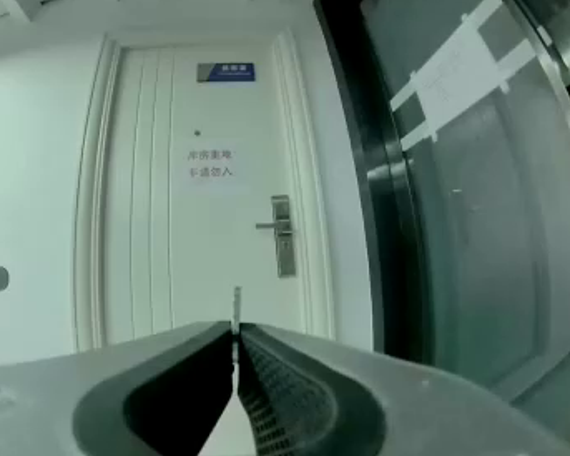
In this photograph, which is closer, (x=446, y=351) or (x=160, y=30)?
(x=446, y=351)

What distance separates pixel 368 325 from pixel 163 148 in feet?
3.782

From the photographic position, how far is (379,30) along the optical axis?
2.996 feet

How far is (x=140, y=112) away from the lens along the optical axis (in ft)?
3.131

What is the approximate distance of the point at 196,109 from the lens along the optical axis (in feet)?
3.328

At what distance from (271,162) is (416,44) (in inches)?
29.16

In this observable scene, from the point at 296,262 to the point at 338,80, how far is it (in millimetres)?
902

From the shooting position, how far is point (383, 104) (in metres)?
1.014

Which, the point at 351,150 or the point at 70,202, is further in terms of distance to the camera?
the point at 351,150

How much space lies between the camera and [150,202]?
93.3 centimetres

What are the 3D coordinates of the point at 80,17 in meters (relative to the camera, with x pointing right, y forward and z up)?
(-1.194, 0.874, 1.260)

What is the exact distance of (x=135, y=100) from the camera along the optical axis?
95.3cm

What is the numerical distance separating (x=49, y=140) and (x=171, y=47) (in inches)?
31.13

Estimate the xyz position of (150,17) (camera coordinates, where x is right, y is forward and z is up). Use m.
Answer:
(-0.716, 0.977, 1.177)

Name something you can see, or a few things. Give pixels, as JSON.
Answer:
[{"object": "thin key", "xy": [236, 307]}]

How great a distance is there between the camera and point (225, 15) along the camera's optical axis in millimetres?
1078

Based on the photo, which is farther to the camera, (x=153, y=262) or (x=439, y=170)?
(x=153, y=262)

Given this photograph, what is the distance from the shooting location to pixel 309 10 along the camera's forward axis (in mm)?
1212
